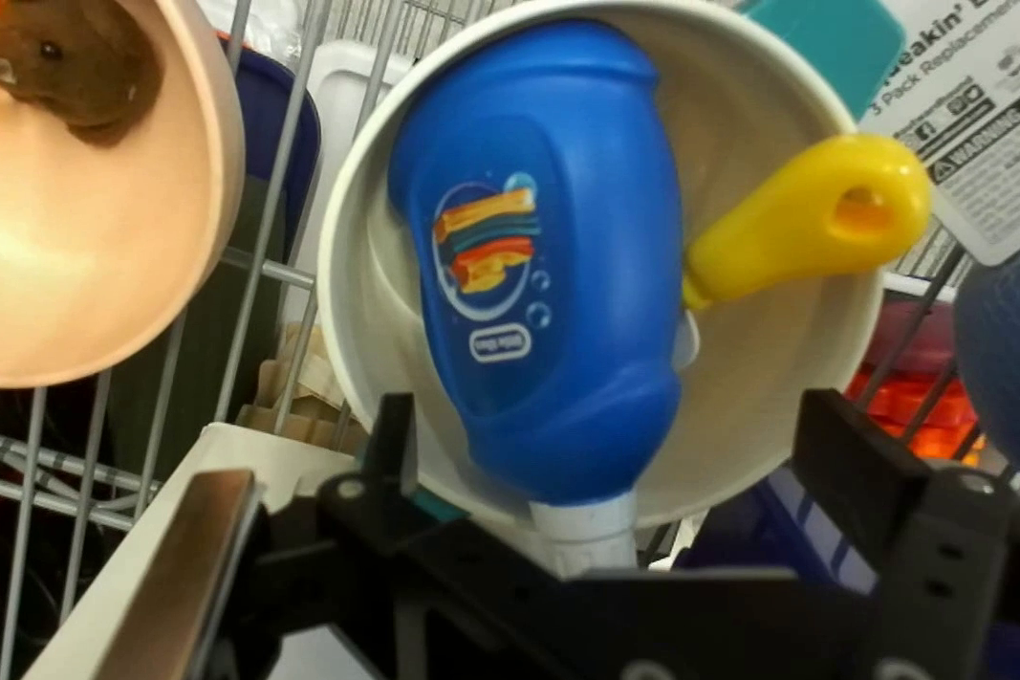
Planning a pinch grasp on the yellow handle: how wide is it?
About 2.6 centimeters.
Work out how far the yellow handle is from the camera's viewpoint.
Depth: 13.9 centimeters.
I'd like the distance from the camera to the brown toy.
Close to 16.7 centimeters.
